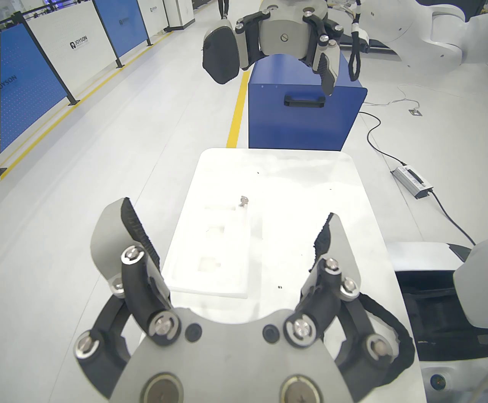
Q1. Okay, and how long is the power adapter at (409, 176)? I need it in centimetres. Say it as you would aloud.
A1. Twenty-eight centimetres.

Q2. I'd like the distance from the camera to the power adapter at (409, 176). I need it in centimetres. Say it as you would aloud.
A2. One hundred twenty-eight centimetres.

